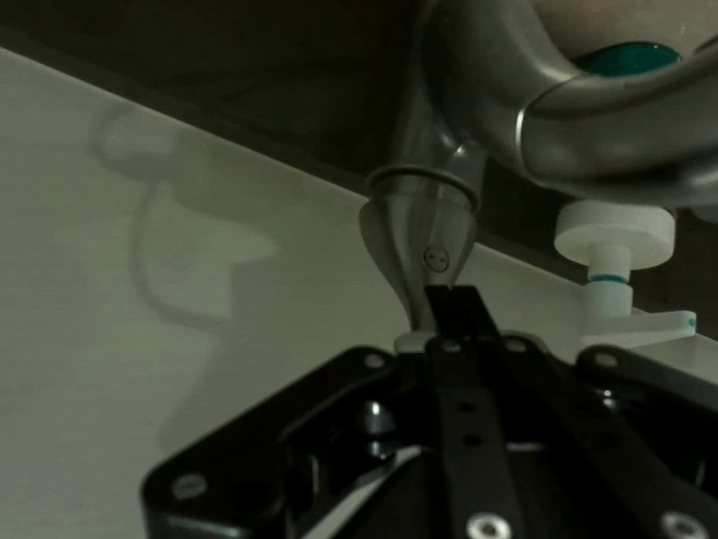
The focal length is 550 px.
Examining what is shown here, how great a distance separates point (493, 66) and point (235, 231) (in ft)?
0.615

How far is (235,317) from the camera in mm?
315

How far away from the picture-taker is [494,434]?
0.297 feet

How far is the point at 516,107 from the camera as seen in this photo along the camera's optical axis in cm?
15.4

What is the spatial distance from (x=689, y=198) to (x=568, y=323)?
294mm

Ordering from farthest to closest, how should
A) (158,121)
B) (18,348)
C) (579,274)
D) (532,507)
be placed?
(579,274) → (158,121) → (18,348) → (532,507)

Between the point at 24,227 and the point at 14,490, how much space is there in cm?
13.2

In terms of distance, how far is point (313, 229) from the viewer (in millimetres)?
337

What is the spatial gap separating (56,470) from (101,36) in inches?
9.03

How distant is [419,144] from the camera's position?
0.736ft

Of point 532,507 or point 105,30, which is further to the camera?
point 105,30

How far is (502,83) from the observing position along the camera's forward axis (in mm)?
170

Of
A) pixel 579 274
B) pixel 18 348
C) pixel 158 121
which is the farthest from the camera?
pixel 579 274

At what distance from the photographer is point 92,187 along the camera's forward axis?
11.72 inches

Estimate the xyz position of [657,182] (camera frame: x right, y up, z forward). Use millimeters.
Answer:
(62, 18, 114)

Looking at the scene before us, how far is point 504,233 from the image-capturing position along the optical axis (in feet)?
1.169

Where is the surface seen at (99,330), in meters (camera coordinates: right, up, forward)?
(-0.137, -0.032, 0.290)

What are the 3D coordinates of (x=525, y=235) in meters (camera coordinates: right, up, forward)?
(0.107, 0.022, 0.353)

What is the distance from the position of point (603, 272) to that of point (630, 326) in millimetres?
36

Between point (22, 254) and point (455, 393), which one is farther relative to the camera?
point (22, 254)

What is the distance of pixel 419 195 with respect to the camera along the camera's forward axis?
0.723 ft

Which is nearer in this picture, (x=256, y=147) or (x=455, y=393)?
(x=455, y=393)

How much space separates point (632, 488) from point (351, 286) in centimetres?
27.0
